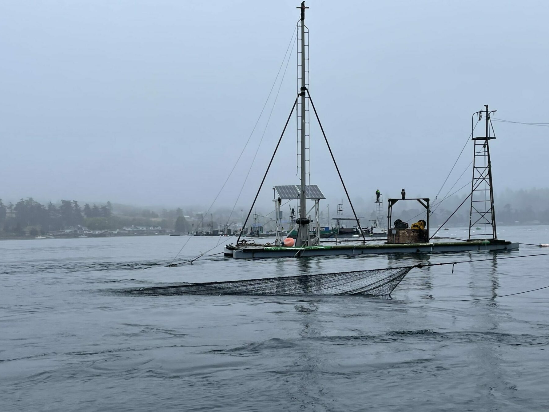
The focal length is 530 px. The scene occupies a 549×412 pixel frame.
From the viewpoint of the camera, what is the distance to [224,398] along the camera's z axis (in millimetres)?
7080

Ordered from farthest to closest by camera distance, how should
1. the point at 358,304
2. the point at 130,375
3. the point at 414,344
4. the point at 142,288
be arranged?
the point at 142,288, the point at 358,304, the point at 414,344, the point at 130,375

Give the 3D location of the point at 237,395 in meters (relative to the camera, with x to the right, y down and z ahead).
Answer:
(-0.49, 2.57, 7.21)

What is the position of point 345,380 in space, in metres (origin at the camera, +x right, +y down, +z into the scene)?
(1.04, 2.55, 7.72)

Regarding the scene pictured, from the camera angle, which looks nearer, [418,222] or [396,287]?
[396,287]

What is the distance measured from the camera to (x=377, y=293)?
16.8 metres

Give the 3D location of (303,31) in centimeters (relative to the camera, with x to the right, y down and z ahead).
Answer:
(215, -1289, 3931)

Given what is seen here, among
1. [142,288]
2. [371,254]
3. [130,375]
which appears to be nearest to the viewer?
[130,375]

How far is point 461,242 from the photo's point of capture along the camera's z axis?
4210 cm

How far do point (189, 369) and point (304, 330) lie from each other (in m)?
3.59

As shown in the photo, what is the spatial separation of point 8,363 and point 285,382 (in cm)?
500

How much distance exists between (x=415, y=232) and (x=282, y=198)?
10.3 meters

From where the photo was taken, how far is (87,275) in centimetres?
3172

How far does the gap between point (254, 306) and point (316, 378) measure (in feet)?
25.3

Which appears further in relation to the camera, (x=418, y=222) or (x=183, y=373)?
(x=418, y=222)

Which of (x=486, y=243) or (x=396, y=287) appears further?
(x=486, y=243)

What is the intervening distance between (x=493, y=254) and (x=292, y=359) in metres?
36.0

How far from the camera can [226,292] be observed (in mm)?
17267

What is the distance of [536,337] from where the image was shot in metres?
10.5

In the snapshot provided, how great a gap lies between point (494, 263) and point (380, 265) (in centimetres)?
775

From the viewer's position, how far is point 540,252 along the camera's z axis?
1955 inches

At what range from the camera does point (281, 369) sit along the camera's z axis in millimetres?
8437

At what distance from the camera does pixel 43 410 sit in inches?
266
